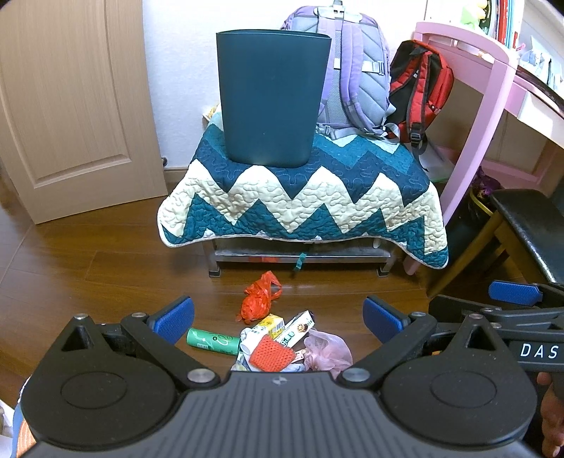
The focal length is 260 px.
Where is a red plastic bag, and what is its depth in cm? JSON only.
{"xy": [255, 307], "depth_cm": 70.7}
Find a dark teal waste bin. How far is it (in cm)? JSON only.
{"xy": [271, 72], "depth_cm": 40.8}
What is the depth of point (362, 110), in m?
0.699
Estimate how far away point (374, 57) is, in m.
0.634
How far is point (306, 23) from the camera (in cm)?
60.1
